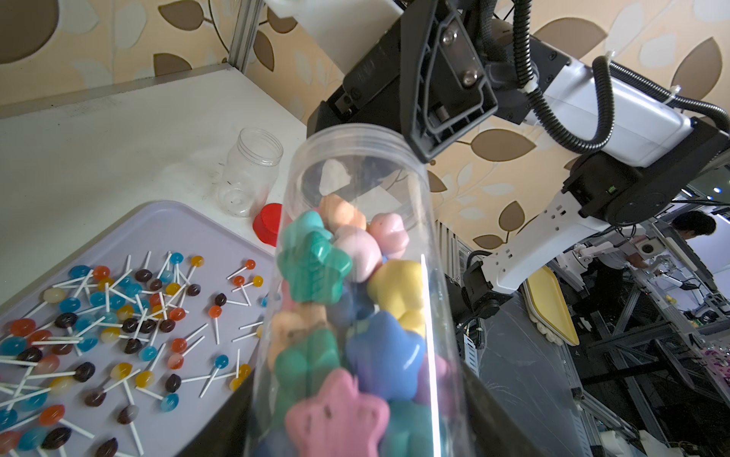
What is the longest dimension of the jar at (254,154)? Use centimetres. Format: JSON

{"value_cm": 14}

